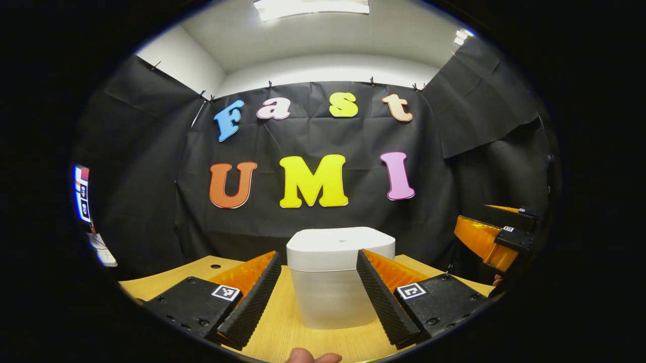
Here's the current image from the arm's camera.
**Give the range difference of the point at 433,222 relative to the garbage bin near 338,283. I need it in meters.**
It's 0.505 meters farther away.

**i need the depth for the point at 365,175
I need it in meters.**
It's 0.799 meters away.

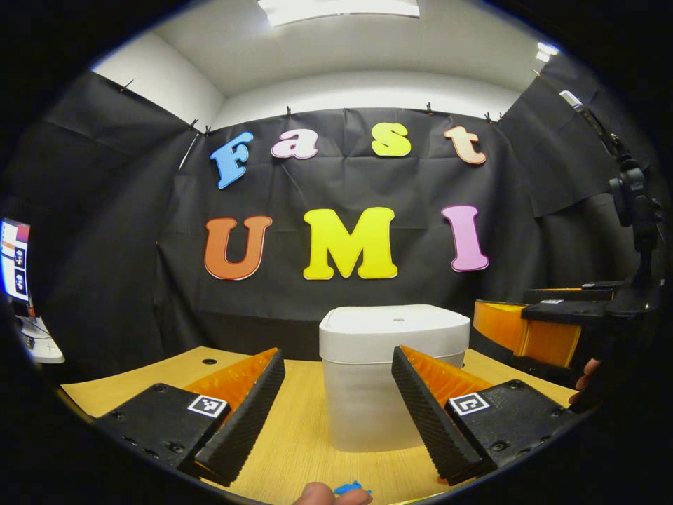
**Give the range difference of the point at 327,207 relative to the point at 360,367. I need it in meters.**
It's 0.635 meters farther away.

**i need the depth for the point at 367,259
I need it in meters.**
It's 0.791 meters away.

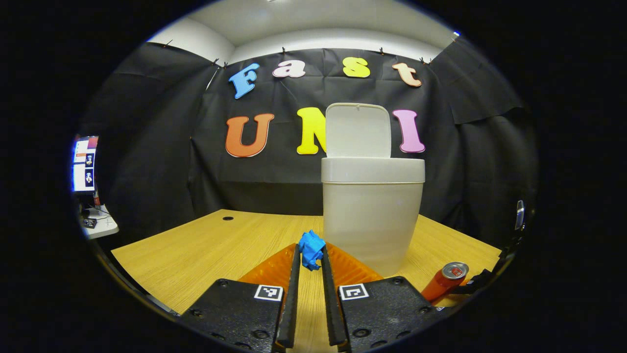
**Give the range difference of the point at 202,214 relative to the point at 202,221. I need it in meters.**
It's 0.248 meters farther away.

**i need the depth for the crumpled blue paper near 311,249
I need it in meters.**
It's 0.128 meters away.

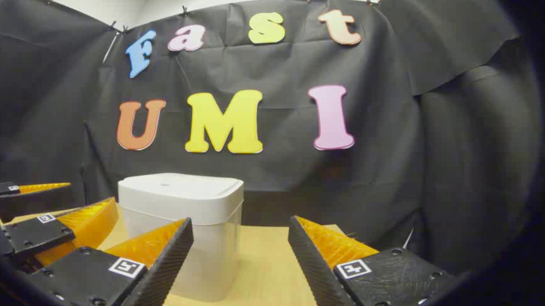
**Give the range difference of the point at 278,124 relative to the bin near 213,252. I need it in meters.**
It's 0.526 meters farther away.

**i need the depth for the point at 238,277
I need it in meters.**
It's 0.422 meters away.

